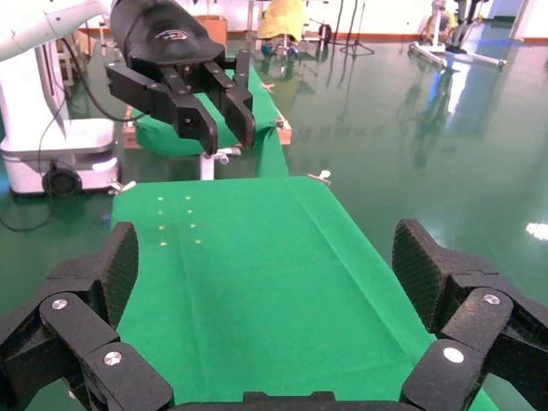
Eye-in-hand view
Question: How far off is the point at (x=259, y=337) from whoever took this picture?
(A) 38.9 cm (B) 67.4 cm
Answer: B

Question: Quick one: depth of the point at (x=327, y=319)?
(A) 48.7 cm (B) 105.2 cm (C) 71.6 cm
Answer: C

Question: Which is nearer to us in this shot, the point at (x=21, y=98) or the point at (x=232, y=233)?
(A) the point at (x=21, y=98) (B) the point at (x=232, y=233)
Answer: B

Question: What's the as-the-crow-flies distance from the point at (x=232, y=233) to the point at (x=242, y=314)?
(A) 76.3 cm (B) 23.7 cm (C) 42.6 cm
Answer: B

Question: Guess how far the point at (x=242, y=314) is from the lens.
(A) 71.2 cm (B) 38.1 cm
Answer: A

